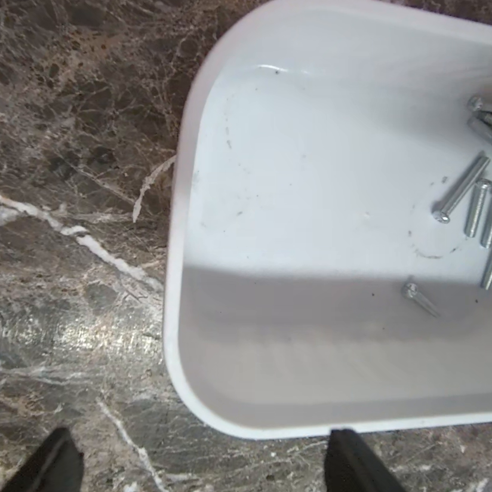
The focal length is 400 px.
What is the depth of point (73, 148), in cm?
18.1
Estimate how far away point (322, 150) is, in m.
0.204
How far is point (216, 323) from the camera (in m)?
0.216
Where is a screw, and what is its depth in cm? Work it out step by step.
Pixel: (441, 214)
Edges: (437, 220), (487, 156)
Size in pixels = √((487 − 437)² + (220 − 156)²) = 81 px
Physical size ≈ 4.3 cm
Distance = focal length × physical size ÷ size in pixels = 400 × 4.3 ÷ 81 = 21.2 cm
